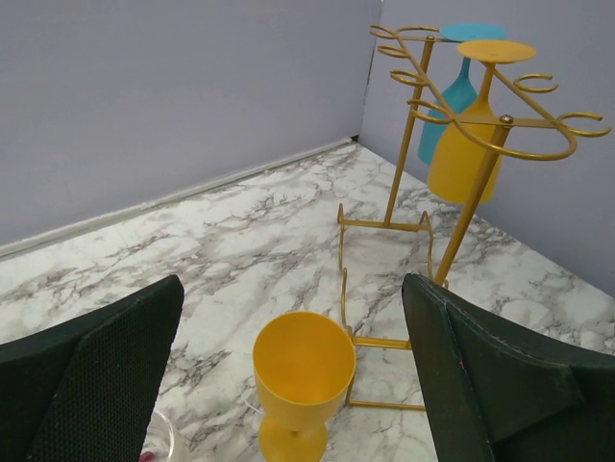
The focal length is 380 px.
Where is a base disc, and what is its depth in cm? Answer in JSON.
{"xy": [282, 445], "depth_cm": 39.3}
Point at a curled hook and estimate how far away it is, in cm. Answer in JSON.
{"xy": [594, 135], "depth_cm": 26.3}
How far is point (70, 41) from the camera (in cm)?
49.4
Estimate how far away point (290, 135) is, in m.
0.84
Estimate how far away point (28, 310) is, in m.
0.49
